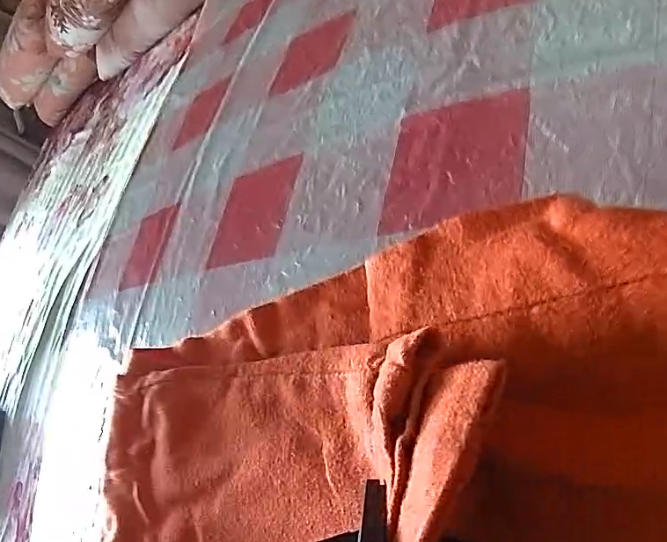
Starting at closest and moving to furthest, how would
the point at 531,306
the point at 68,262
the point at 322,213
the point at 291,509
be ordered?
1. the point at 531,306
2. the point at 291,509
3. the point at 322,213
4. the point at 68,262

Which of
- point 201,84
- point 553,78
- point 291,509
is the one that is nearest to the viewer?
point 291,509

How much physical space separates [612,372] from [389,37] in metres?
0.214

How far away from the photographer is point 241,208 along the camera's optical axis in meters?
0.279

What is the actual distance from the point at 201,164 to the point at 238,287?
0.127 metres

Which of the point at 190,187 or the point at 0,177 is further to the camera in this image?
the point at 0,177

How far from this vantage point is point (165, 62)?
3.575ft

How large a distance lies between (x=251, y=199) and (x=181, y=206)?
0.264 ft

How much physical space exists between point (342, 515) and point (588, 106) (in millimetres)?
149

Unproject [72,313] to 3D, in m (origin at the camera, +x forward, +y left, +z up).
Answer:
(0.806, 0.420, -0.053)

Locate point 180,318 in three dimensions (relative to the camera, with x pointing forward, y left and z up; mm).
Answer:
(277, 80, -23)

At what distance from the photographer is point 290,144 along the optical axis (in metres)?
0.272

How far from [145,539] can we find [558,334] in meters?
0.169

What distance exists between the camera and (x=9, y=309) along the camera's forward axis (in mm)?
1219

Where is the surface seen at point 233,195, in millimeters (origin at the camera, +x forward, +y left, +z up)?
(291, 54, 41)

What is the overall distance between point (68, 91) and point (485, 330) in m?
1.877

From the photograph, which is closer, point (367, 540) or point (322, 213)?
point (367, 540)

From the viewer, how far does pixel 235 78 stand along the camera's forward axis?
0.373 meters

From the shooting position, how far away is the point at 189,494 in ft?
0.596

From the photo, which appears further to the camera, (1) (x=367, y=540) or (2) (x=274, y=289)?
(2) (x=274, y=289)

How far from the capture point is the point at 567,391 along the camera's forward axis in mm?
109

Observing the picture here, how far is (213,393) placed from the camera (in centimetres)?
19.5

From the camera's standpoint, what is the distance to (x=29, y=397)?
84.2cm
